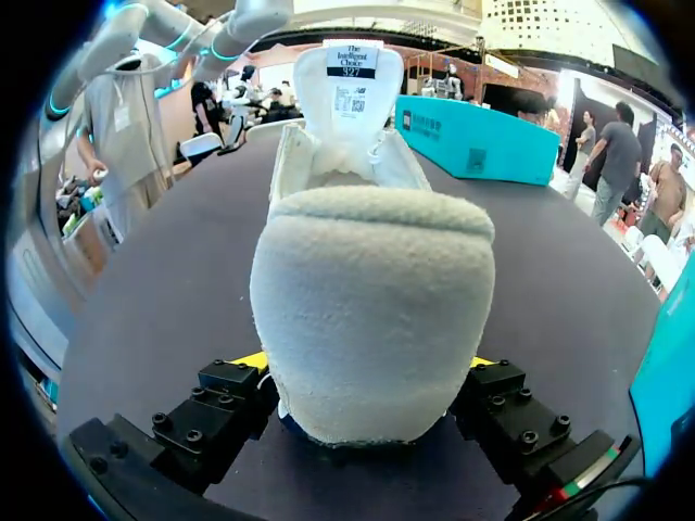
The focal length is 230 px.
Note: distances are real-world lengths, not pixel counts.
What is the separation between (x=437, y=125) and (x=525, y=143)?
0.612 feet

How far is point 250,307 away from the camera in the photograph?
161 mm

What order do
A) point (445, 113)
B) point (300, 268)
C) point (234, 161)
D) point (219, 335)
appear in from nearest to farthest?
point (300, 268)
point (219, 335)
point (445, 113)
point (234, 161)

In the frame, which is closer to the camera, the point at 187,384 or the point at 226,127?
the point at 187,384

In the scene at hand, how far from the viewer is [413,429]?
0.223 feet

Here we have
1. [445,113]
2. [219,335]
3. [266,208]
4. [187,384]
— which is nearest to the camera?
[187,384]

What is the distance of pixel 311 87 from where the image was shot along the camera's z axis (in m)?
0.12

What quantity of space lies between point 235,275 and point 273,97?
11.577 ft

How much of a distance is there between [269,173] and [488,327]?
1.407 feet

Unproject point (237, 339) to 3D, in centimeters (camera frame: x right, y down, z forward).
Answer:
(-8.9, 5.1, 14.0)

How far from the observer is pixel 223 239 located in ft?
0.75

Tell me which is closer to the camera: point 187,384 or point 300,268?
point 300,268

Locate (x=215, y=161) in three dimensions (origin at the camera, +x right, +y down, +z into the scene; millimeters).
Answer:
(-456, -329, 547)

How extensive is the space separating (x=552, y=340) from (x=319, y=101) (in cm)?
25.6

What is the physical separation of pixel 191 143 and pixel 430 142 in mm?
1887

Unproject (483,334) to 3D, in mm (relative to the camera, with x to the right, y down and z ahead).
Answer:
(87, 49, 143)

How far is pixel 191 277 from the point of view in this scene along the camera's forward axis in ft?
0.60

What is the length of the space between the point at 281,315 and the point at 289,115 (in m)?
1.44

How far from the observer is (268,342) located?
2.44 inches

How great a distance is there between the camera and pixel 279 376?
0.215 ft

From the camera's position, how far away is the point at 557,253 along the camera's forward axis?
213 millimetres

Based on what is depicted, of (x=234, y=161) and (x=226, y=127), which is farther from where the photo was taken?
(x=226, y=127)

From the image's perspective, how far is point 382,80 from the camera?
0.12 meters
